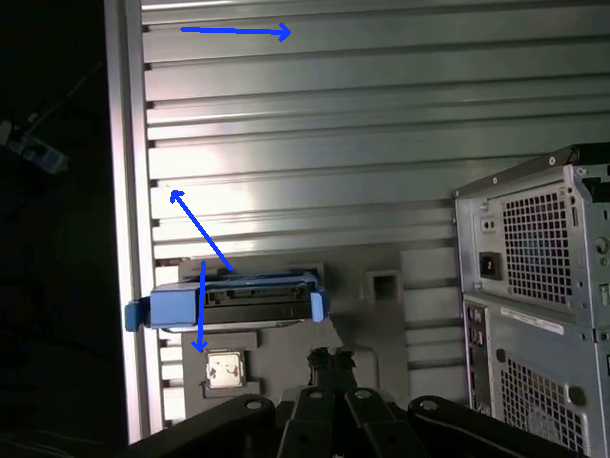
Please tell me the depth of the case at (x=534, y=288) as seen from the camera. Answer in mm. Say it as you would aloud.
two hundred seventy-three millimetres
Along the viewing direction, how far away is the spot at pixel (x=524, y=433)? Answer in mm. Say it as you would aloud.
ninety millimetres
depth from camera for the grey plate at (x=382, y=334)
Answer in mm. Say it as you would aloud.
three hundred sixty-five millimetres
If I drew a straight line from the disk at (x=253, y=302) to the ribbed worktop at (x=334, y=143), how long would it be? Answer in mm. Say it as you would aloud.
two hundred twelve millimetres
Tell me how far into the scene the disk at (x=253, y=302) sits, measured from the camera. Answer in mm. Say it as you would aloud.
two hundred seventeen millimetres
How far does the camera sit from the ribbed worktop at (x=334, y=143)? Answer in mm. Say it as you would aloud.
three hundred seventy-five millimetres
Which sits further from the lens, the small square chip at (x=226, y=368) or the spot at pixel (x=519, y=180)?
the small square chip at (x=226, y=368)
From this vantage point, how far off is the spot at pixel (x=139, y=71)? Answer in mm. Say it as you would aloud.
three hundred seventy-five millimetres
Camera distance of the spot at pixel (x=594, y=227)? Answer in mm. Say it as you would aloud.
two hundred three millimetres
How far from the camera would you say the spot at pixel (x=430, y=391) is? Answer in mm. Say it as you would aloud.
three hundred sixty-eight millimetres
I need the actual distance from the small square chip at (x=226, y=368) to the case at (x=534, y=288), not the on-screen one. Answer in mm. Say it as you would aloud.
two hundred sixty-five millimetres
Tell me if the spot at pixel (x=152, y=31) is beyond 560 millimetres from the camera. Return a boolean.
false
